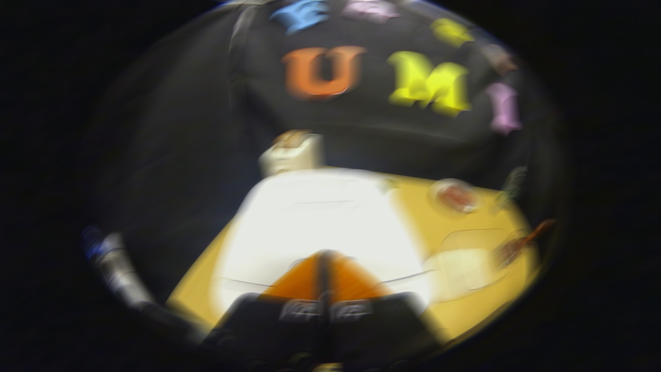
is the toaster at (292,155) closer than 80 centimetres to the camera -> yes
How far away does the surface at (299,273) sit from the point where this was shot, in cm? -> 11.1 centimetres
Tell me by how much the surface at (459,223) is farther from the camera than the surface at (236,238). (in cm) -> 22.3 centimetres
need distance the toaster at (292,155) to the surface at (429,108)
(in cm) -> 62.2 centimetres
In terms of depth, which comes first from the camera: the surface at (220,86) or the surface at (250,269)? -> the surface at (250,269)
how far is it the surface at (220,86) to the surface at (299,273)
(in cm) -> 82.2 centimetres
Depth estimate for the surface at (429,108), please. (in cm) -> 53.8 centimetres
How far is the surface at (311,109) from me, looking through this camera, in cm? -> 63.7 centimetres
